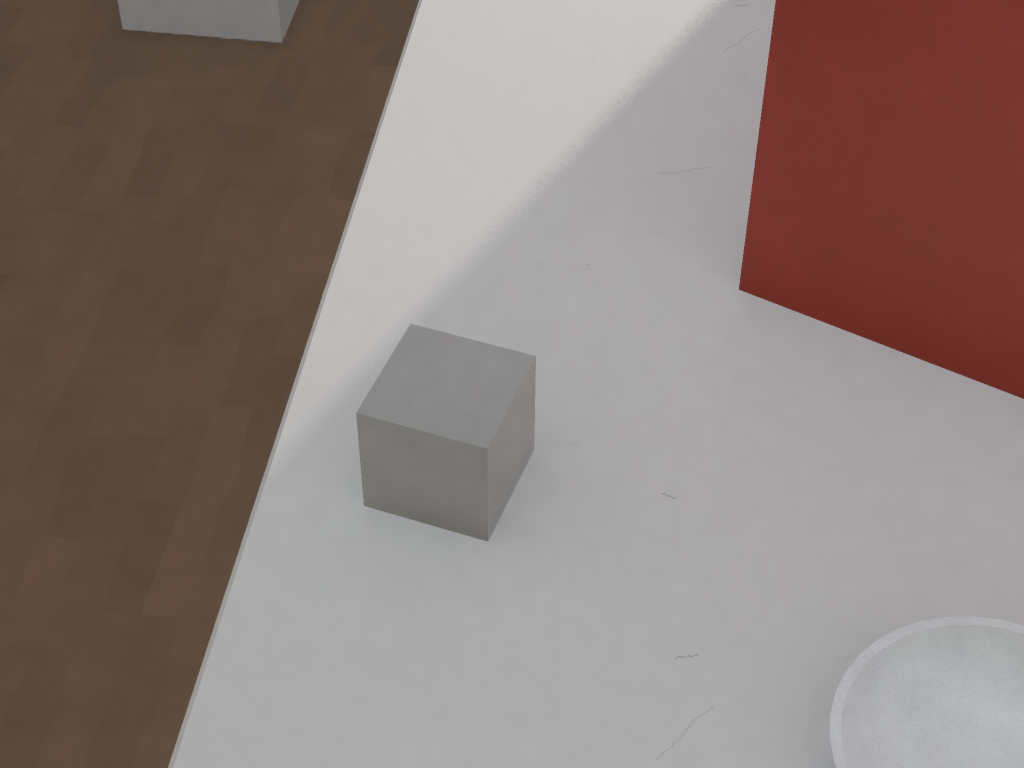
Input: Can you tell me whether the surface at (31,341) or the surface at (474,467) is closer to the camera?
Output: The surface at (474,467), by the look of it.
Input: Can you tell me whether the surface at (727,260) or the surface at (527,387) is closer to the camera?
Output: The surface at (527,387), by the look of it.
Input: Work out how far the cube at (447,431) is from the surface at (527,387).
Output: 3.6 centimetres or so.
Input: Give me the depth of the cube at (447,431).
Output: Looks like 51.7 centimetres.
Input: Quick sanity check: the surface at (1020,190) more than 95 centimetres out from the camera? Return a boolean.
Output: false
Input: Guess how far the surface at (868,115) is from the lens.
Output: Around 55.0 centimetres.
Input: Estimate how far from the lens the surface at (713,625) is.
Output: That's 51.9 centimetres.
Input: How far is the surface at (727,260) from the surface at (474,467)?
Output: Roughly 16.4 centimetres in a straight line.
